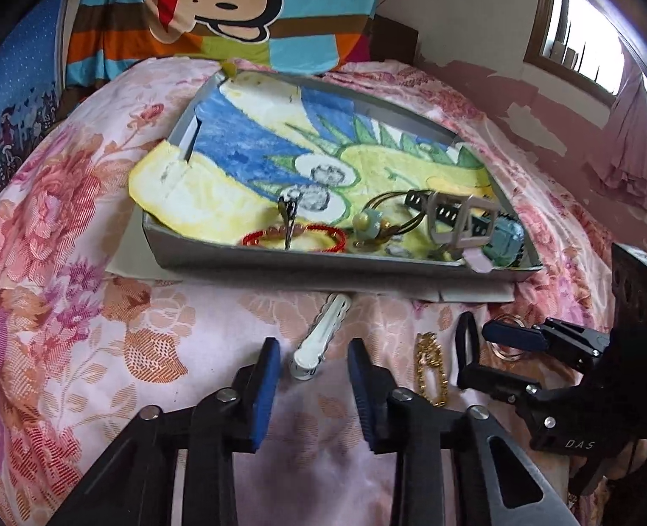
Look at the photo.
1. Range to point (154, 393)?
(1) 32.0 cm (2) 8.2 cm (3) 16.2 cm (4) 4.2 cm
2
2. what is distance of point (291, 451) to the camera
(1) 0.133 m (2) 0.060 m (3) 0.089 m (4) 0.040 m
3
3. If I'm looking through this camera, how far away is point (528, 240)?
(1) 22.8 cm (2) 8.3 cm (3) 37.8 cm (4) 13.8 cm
1
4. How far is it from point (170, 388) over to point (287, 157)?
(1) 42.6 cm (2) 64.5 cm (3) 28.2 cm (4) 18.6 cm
4
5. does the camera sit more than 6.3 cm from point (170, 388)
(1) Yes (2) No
1
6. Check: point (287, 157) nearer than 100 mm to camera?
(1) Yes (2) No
2
